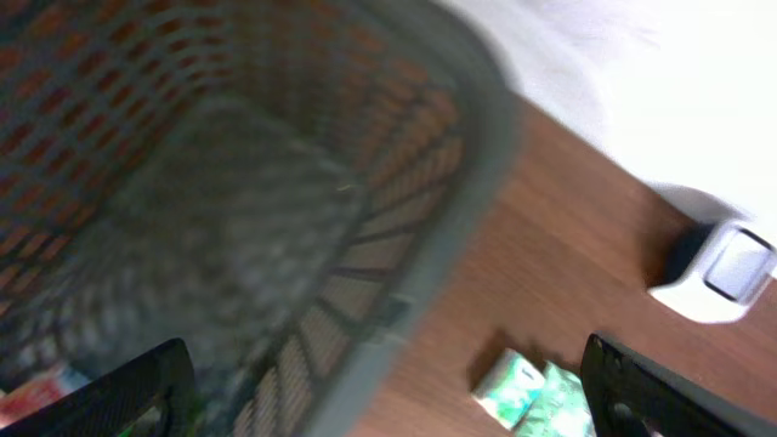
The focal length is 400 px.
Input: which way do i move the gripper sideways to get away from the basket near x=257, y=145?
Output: Right
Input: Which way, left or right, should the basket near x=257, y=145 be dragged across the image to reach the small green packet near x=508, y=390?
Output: Right
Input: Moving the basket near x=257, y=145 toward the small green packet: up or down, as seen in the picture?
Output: Down
